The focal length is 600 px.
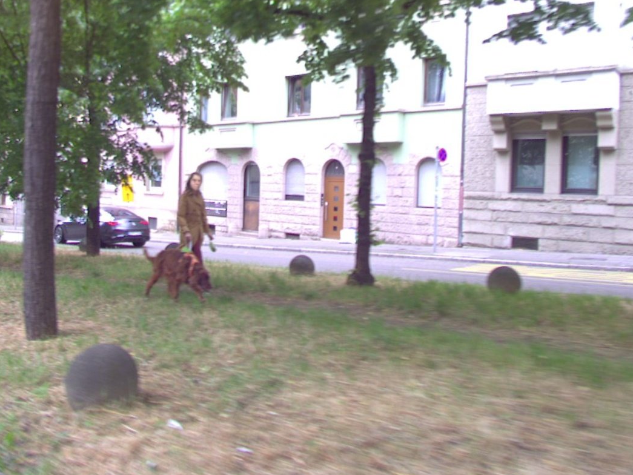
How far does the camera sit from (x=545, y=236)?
57.5 ft

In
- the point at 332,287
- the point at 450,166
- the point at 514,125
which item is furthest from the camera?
the point at 450,166

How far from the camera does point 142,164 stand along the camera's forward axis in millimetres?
11417

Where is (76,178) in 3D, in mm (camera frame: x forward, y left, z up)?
(6986, 2867, 682)

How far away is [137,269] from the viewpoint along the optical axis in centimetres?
1112

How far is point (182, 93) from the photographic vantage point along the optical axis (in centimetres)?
1180

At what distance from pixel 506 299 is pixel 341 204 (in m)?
14.6

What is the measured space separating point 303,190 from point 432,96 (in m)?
6.06

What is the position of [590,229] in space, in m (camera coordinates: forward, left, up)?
(16.84, -7.31, 0.24)

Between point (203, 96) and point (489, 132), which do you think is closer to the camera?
point (203, 96)

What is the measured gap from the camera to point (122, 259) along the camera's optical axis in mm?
13158

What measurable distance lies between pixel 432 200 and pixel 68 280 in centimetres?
1285

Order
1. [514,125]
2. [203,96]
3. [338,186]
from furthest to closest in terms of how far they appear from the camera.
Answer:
[338,186], [514,125], [203,96]

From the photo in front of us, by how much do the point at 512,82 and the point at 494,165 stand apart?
97.2 inches

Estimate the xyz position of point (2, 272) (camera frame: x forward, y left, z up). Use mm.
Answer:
(11537, 6198, -669)

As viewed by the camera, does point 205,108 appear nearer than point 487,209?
Yes

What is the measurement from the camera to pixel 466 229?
18795 millimetres

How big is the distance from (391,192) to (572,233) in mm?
5737

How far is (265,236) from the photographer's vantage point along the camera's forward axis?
2428 centimetres

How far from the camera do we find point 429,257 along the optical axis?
17208mm

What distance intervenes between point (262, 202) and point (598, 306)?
18.0m

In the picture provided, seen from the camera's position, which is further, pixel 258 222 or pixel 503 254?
pixel 258 222

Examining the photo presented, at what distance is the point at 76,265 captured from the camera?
11.7 metres
